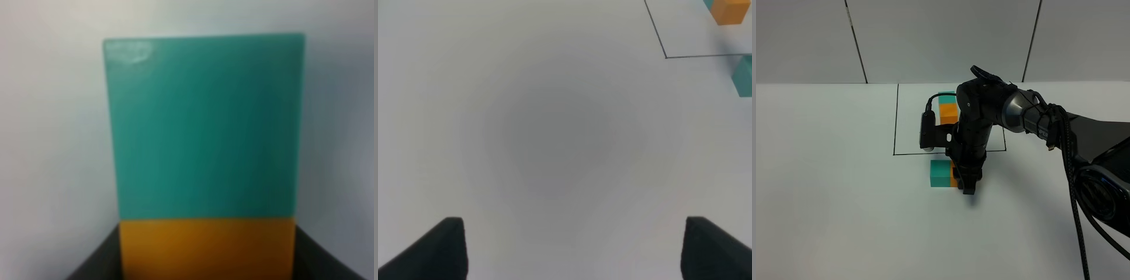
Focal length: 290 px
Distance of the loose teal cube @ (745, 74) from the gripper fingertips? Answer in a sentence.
Distance from the claw tips to the loose teal cube @ (745, 74) is estimated at 0.428 m.
